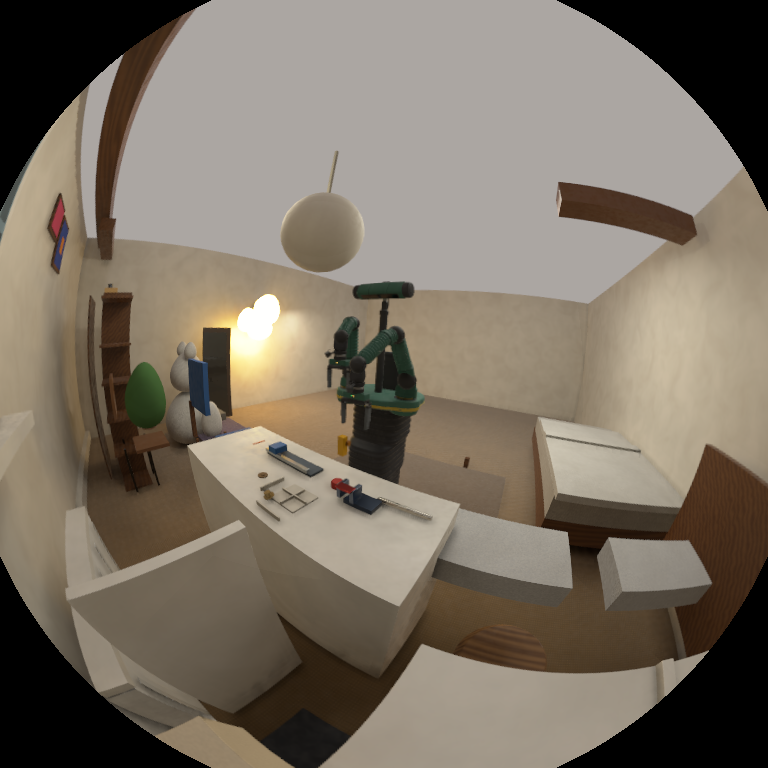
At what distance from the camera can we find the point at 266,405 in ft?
16.321

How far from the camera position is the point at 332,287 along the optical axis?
6.423 metres

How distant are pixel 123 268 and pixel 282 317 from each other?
11.752ft

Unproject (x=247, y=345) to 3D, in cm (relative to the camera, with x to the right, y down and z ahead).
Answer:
(-275.4, -77.7, 457.3)

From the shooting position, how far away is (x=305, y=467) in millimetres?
1079

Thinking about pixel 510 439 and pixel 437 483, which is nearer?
pixel 437 483

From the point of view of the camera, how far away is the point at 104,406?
7.114 ft

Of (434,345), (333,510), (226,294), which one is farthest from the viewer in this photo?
(434,345)

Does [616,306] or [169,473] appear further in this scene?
[616,306]

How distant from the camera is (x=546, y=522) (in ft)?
4.777

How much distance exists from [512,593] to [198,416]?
349.9 cm

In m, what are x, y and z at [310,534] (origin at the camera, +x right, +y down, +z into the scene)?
(-0.240, 0.492, 0.705)

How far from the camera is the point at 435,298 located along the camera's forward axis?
681.3cm

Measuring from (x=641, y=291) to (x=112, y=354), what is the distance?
245.60 inches

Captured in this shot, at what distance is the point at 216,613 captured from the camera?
0.354 metres

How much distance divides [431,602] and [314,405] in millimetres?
4656

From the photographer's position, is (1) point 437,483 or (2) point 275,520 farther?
(1) point 437,483

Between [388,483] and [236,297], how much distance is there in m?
4.691

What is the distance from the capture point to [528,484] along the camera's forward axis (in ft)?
8.362

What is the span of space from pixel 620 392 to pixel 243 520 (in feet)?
15.165

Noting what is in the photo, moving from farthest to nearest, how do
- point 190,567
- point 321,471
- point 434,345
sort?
point 434,345 > point 321,471 > point 190,567

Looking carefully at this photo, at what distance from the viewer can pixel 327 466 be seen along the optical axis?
117.8cm

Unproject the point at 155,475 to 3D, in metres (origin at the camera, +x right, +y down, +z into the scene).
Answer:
(-2.307, 0.924, 1.702)
